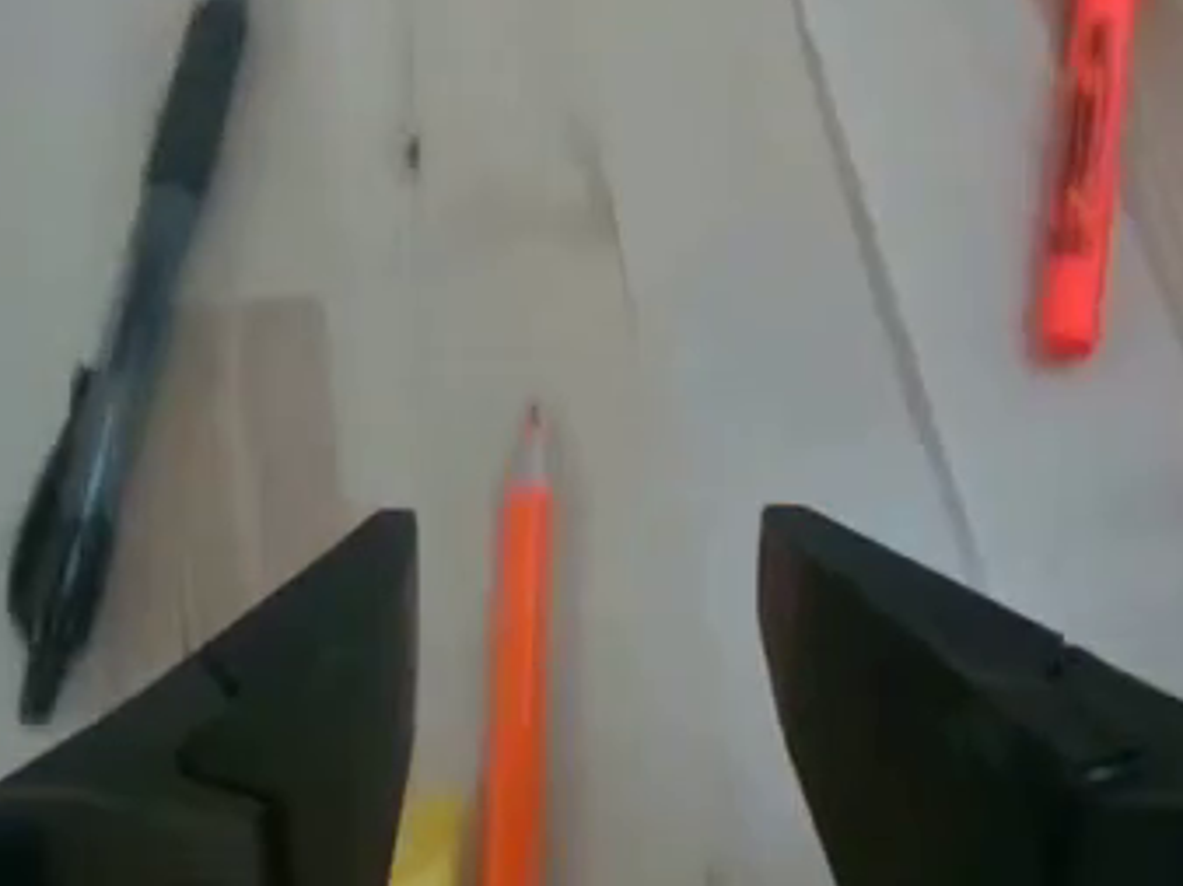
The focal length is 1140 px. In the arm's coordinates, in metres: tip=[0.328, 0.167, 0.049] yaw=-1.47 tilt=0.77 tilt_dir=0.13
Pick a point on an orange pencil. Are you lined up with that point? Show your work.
Orange pencil: at (512, 663)
Spot straight below the gripper: (562, 653)
Error right in the picture ≈ -0.007 m
Error up in the picture ≈ -0.001 m
Picture right, in the arm's axes = (cos(yaw), sin(yaw)) = (cos(-1.47), sin(-1.47)) = (0.101, -0.995)
Picture up, in the arm's axes = (-sin(yaw), cos(yaw)) = (0.995, 0.101)
Move = error right × picture right + error up × picture up = -0.007 × (0.101, -0.995) + (-0.001) × (0.995, 0.101) = (-0.002, 0.007) m
Goal = tip + move = (0.328, 0.167) + (-0.002, 0.007) = (0.326, 0.174) m
Length of the move = √((-0.002)² + 0.007²) = 0.007 m
Lined up (within 0.02 m)? 0.007 < 0.02, so yes
